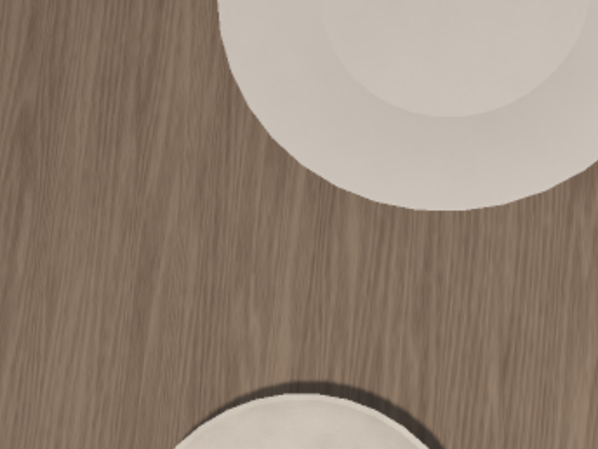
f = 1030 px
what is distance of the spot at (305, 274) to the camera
Roughly 563 mm
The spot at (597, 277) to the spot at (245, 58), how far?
Roughly 226 mm
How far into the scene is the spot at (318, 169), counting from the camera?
Roughly 556 mm
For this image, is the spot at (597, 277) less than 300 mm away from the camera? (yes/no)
No
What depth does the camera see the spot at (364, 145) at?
Roughly 558 mm
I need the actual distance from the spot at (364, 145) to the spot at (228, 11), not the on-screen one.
Roughly 109 mm
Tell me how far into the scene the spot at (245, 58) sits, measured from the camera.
Roughly 582 mm
